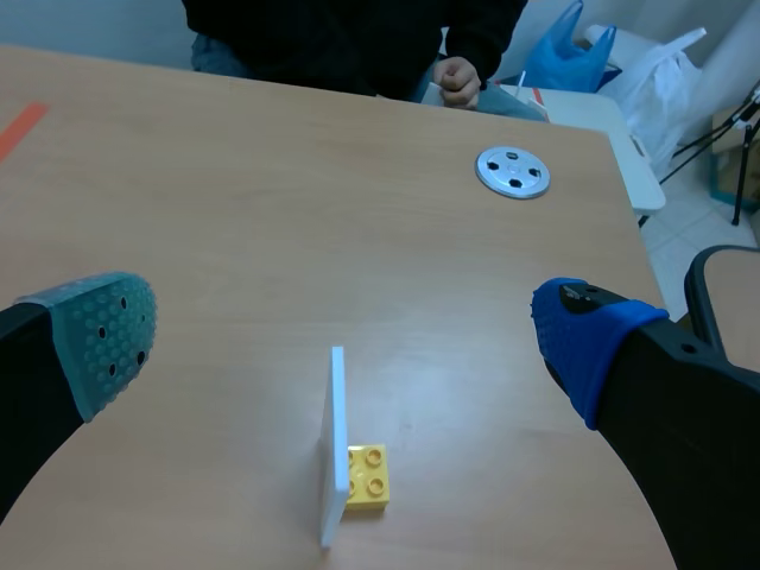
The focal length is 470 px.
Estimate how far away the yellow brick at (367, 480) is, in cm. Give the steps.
Physical span: about 3.6 cm
Endpoints: (367, 445), (367, 510)
Span in pixels = 510 - 445 = 65 px
Distance = focal length * physical span / span in pixels = 470 * 3.6 / 65 = 26.0 cm
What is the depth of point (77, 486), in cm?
26.8
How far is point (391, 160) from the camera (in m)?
0.47
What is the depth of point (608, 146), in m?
0.53
